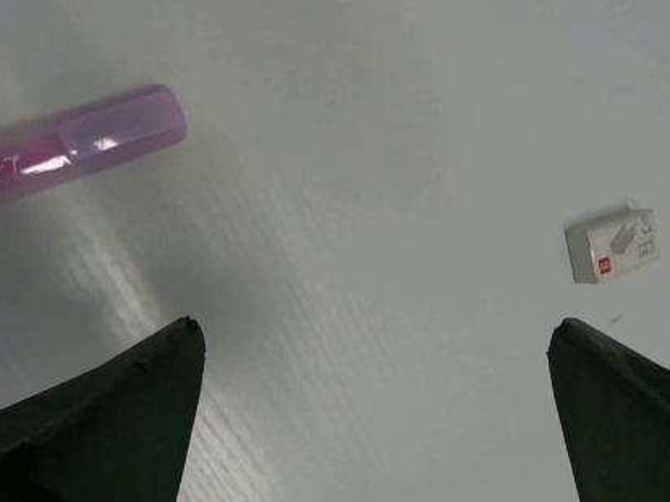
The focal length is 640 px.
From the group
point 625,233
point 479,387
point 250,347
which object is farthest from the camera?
point 625,233

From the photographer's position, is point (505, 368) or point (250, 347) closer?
point (250, 347)

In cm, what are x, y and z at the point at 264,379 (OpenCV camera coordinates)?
(-2.9, 5.4, 27.1)

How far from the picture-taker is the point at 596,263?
0.330 meters

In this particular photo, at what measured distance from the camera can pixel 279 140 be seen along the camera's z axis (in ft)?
0.901

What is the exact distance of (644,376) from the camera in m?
0.101

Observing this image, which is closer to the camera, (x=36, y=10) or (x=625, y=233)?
(x=36, y=10)

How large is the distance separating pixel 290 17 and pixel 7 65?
11.2cm

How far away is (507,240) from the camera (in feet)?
1.065

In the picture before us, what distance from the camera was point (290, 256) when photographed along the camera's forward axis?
27.6 cm

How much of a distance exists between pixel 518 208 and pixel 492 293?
0.157ft

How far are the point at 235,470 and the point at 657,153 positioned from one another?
0.994 ft

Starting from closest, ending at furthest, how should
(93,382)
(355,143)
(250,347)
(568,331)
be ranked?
1. (93,382)
2. (568,331)
3. (250,347)
4. (355,143)

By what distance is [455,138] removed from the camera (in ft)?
1.024

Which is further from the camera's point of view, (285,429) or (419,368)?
(419,368)

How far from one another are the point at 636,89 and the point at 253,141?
9.57 inches

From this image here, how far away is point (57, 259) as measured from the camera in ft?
0.786

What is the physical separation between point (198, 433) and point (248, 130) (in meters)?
0.125

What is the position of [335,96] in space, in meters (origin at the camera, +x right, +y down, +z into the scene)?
(0.001, -0.069, 0.286)

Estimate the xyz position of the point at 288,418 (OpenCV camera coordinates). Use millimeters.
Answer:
(-19, 71, 275)

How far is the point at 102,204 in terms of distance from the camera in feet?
0.807

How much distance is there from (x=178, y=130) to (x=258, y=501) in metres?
0.154

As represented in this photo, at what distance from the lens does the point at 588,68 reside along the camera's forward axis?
0.352 meters
